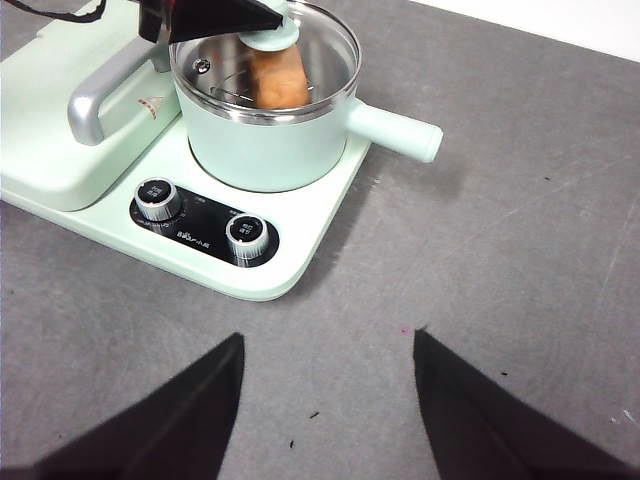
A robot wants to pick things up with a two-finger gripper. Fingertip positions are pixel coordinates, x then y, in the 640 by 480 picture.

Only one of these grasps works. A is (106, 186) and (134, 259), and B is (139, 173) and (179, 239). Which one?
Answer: B

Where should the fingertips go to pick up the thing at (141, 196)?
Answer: [[143, 177], [178, 233]]

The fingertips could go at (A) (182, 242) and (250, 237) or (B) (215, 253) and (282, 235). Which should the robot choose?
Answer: B

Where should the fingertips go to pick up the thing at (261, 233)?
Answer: [[214, 243], [281, 235]]

